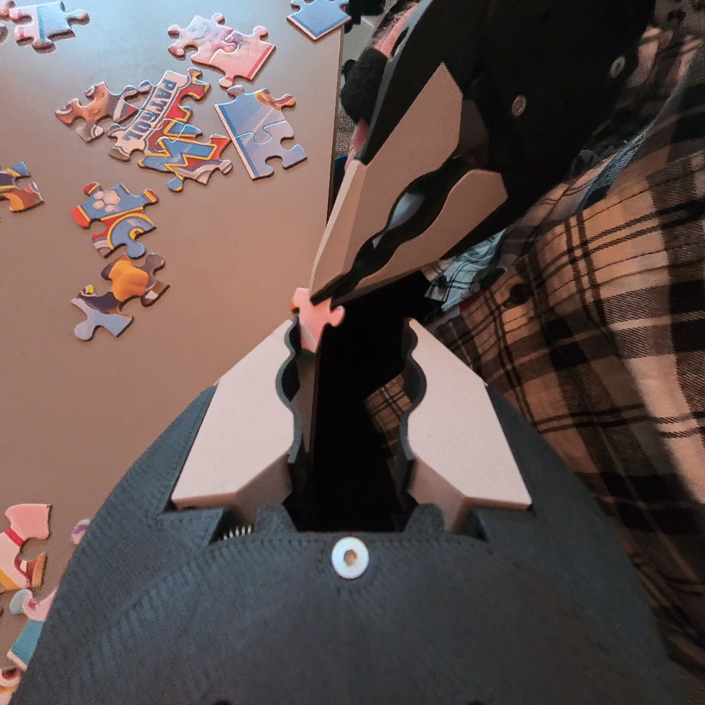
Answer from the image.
Question: What is the distance between the camera and the plaid shirt seen at column 595, row 305 in inches?
Answer: The camera is 5.2 inches from the plaid shirt seen at column 595, row 305.

Question: Say the depth of the table seen at column 228, row 248. Measure in inches.
Answer: The table seen at column 228, row 248 sits about 6.8 inches away.

Question: Could you check which is nearer to the camera, the surface at column 332, row 9 or the surface at column 695, row 492?
Answer: The closer one is the surface at column 695, row 492.

Question: How far is the surface at column 575, row 538 from me, looking through this camera in inches?
Answer: Its depth is about 2.2 inches.

Question: How much distance separates the camera from the surface at column 312, row 87 in inches?
Answer: Looks like 8.1 inches.

Question: For this image, is the surface at column 540, row 207 less than 20 inches away from the camera? (Y/N)
Answer: Y

